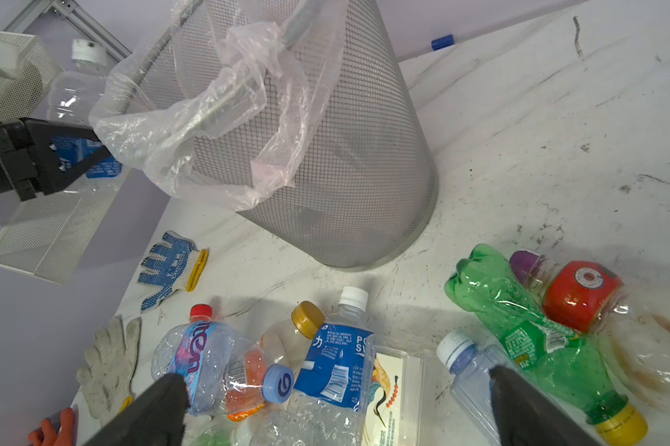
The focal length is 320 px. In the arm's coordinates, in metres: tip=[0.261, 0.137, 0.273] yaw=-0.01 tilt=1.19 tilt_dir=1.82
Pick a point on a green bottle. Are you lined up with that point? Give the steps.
Green bottle: pixel (520, 322)
Going straight down, the gripper lands at: (496, 432)
Offset right in the picture: about 0.046 m
Offset up in the picture: about 0.069 m
Picture right, in the arm's axes = (cos(yaw), sin(yaw)) = (cos(-0.01), sin(-0.01)) = (1.000, -0.010)
Picture up, in the arm's axes = (-sin(yaw), cos(yaw)) = (0.010, 1.000)
Move = offset right * picture right + offset up * picture up = 0.046 * (1.000, -0.010) + 0.069 * (0.010, 1.000) = (0.047, 0.069) m
Target = tip + move = (0.261, 0.137) + (0.047, 0.069) = (0.308, 0.206) m
Length of the move = sqrt(0.047^2 + 0.069^2) = 0.083 m
Lined up (within 0.02 m)? 0.083 >= 0.02, so no
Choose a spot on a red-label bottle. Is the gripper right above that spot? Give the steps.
Red-label bottle: pixel (580, 295)
Going straight down, the gripper lands at: (496, 432)
Offset right in the picture: about 0.091 m
Offset up in the picture: about 0.075 m
Picture right, in the arm's axes = (cos(yaw), sin(yaw)) = (cos(-0.01), sin(-0.01)) = (1.000, -0.010)
Picture up, in the arm's axes = (-sin(yaw), cos(yaw)) = (0.010, 1.000)
Move = offset right * picture right + offset up * picture up = 0.091 * (1.000, -0.010) + 0.075 * (0.010, 1.000) = (0.092, 0.074) m
Target = tip + move = (0.261, 0.137) + (0.092, 0.074) = (0.353, 0.211) m
Length of the move = sqrt(0.092^2 + 0.074^2) = 0.118 m
Lined up (within 0.02 m)? 0.118 >= 0.02, so no
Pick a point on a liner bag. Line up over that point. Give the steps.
Liner bag: pixel (229, 90)
Going straight down, the gripper lands at: (496, 432)
Offset right in the picture: about -0.046 m
Offset up in the picture: about 0.135 m
Picture right, in the arm's axes = (cos(yaw), sin(yaw)) = (cos(-0.01), sin(-0.01)) = (1.000, -0.010)
Picture up, in the arm's axes = (-sin(yaw), cos(yaw)) = (0.010, 1.000)
Move = offset right * picture right + offset up * picture up = -0.046 * (1.000, -0.010) + 0.135 * (0.010, 1.000) = (-0.045, 0.135) m
Target = tip + move = (0.261, 0.137) + (-0.045, 0.135) = (0.216, 0.272) m
Length of the move = sqrt((-0.045)^2 + 0.135^2) = 0.142 m
Lined up to begin with (within 0.02 m)? 0.142 >= 0.02, so no
